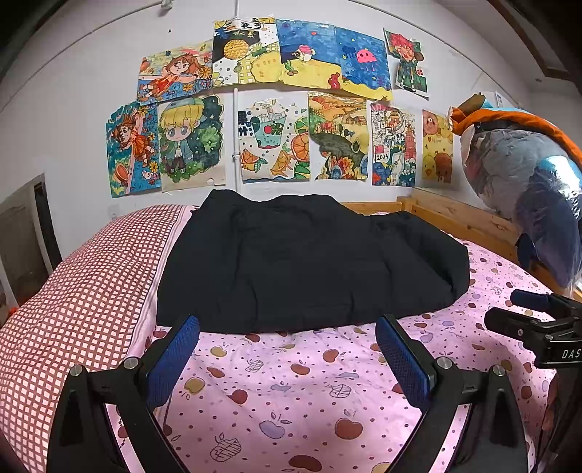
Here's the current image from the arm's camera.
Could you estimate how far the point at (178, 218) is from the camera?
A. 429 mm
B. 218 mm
A
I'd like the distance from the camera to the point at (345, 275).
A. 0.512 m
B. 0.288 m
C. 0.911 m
B
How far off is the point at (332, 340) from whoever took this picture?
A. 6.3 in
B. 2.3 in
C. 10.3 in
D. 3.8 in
C
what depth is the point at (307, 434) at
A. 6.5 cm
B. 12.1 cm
B
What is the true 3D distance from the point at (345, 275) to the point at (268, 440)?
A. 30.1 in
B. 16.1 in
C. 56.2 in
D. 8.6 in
D
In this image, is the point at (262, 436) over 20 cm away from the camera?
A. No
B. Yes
A
